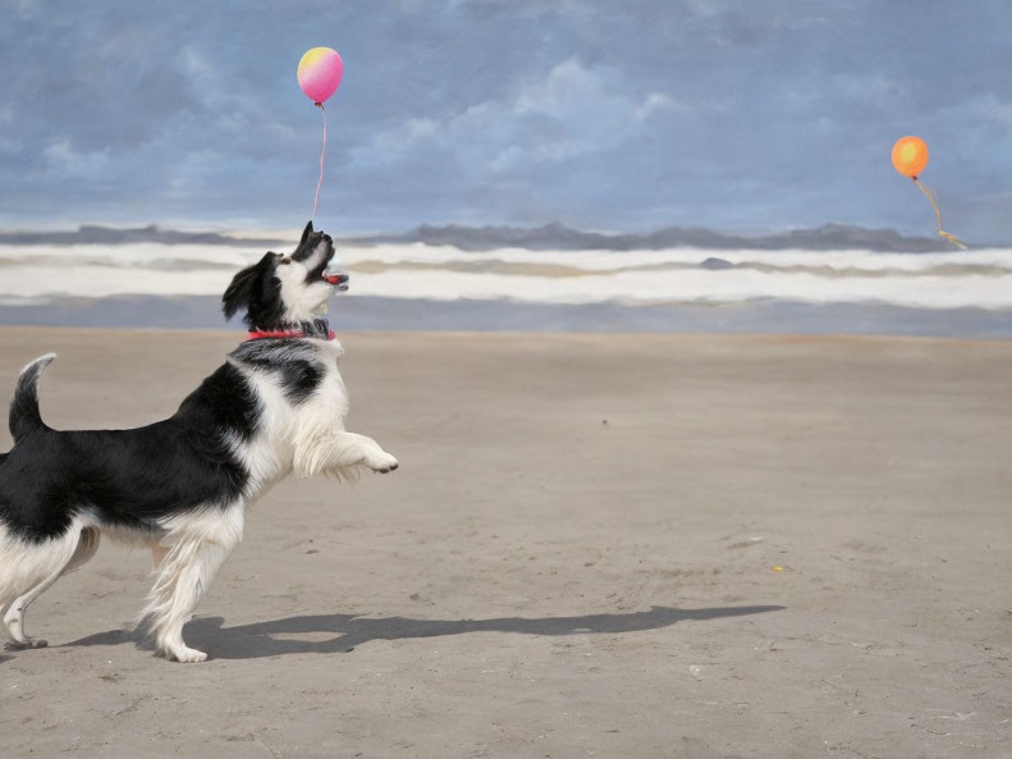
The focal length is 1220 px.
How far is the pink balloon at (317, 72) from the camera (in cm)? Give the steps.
Opposite edges: (318, 46), (318, 105)
Actual size ≈ 29.6 cm
Apparent size = 105 - 46 = 59 px
Distance = focal length * actual size / apparent size = 1220 * 29.6 / 59 = 612.1 cm
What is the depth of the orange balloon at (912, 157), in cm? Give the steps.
Opposite edges: (911, 135), (912, 179)
Actual size ≈ 32.4 cm
Apparent size = sqrt((912 - 911)^2 + (179 - 135)^2) = 44 px
Distance = focal length * actual size / apparent size = 1220 * 32.4 / 44 = 898.4 cm
